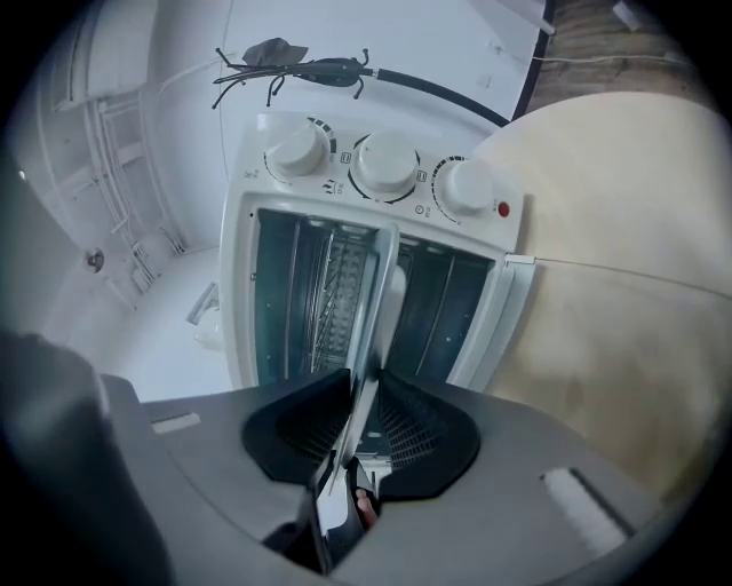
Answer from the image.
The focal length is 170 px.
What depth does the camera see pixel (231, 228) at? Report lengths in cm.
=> About 10.7 cm.
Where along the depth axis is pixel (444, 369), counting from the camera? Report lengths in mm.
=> It's 190 mm away.
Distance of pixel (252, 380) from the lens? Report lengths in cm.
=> Roughly 14.9 cm.
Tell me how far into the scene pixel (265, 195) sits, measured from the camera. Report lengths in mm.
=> That's 105 mm.
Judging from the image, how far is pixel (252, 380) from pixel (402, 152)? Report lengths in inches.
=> ~9.3 in
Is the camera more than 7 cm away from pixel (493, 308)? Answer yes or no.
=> yes
